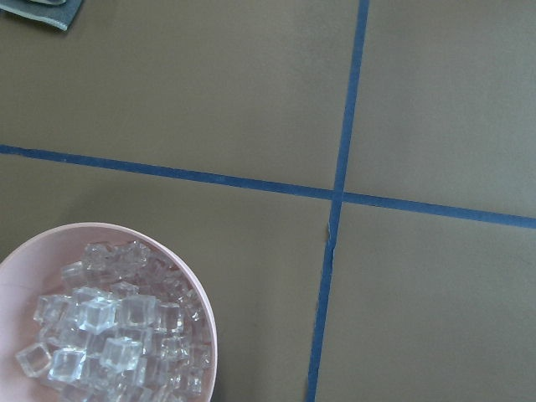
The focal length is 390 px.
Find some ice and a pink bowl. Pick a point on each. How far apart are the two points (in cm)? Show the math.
Ice: at (34, 358), depth ≈ 34.6 cm
Pink bowl: at (30, 270), depth ≈ 33.7 cm
Difference in the image plane ≈ 8.1 cm
Depth difference = 34.6 - 33.7 = 0.9 cm
Distance = √(difference in the image plane² + depth difference²) = √(8.1² + 0.9²) = 8.1 cm
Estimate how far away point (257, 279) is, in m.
0.390
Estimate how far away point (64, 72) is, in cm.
42.3
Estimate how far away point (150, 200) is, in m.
0.405
